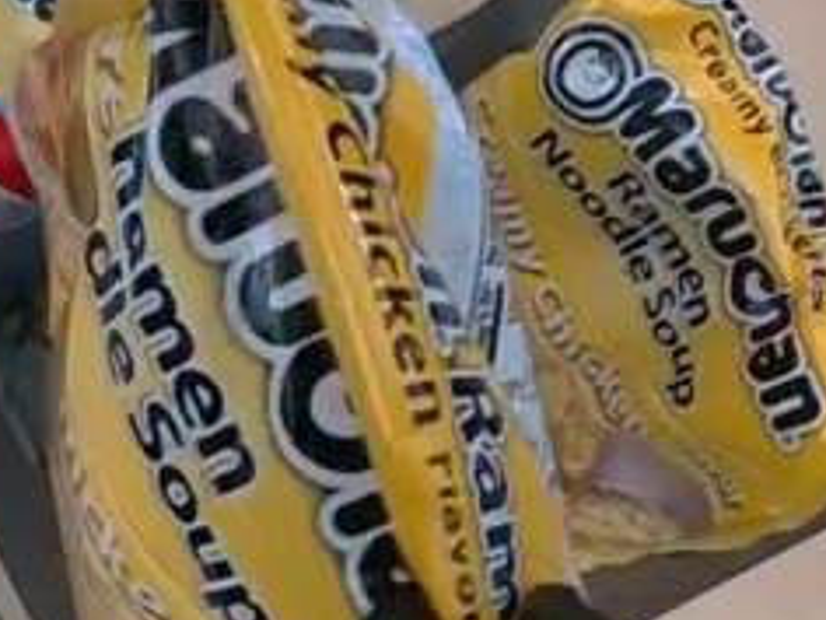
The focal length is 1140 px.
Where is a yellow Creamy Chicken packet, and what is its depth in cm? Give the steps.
Position in the image: (740, 408)
Edges: (546, 27), (789, 528)
Size in the image = √((789 - 546)² + (528 - 27)²) = 557 px
True size ≈ 11.4 cm
Depth = focal length · true size / size in the image = 1140 · 11.4 / 557 = 23.3 cm
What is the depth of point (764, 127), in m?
0.220
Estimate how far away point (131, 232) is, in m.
0.117
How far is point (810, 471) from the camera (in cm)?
22.6
